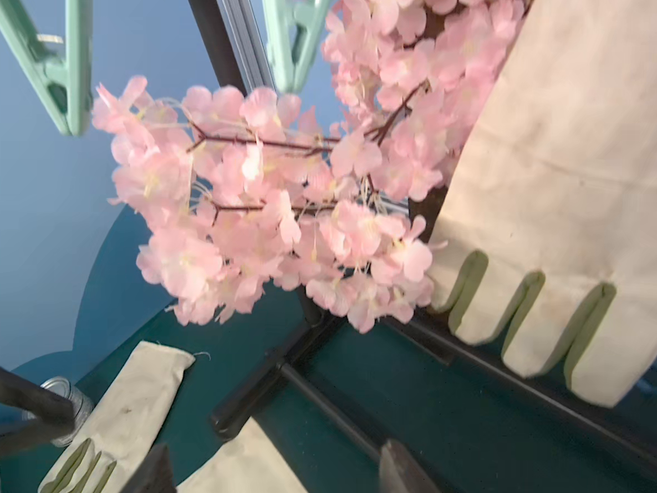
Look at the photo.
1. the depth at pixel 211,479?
439 millimeters.
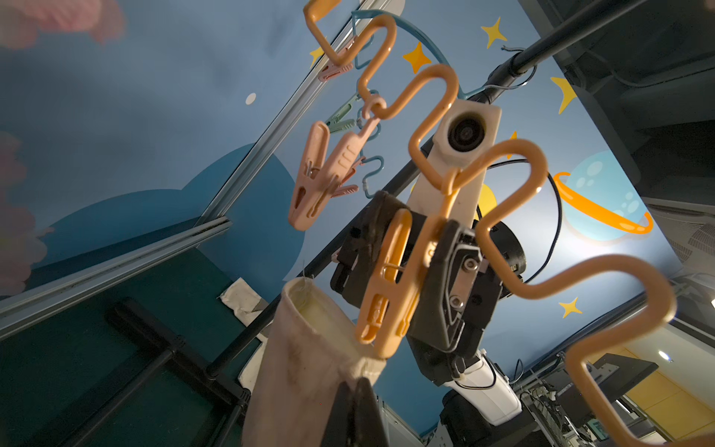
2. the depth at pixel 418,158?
108 millimeters.
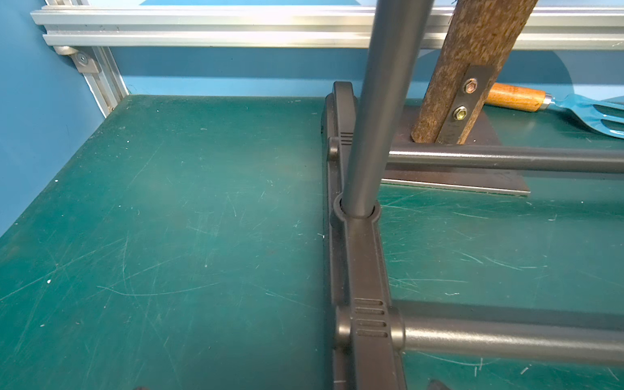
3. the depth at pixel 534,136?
331 millimeters.
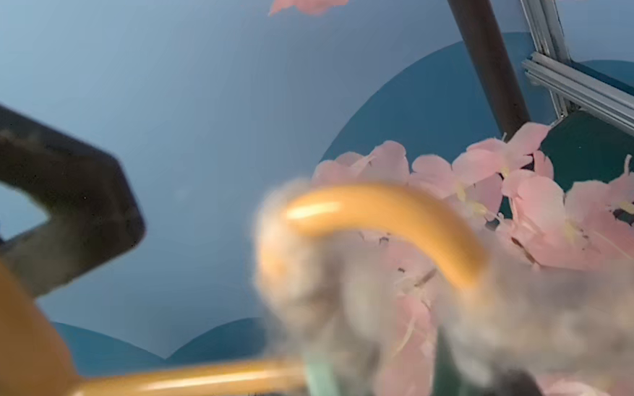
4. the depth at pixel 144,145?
630 millimeters.
